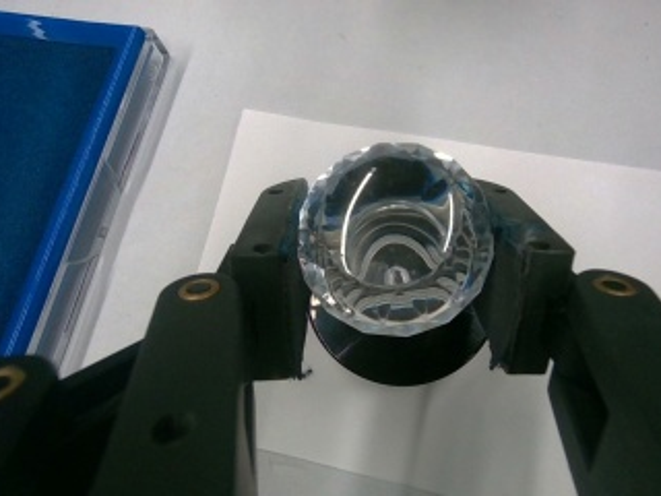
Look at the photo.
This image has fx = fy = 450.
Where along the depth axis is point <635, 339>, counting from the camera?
2.4 inches
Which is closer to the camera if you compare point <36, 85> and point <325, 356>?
point <325, 356>
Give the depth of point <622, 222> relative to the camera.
5.1 inches
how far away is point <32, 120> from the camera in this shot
6.2 inches
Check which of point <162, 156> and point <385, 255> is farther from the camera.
point <162, 156>
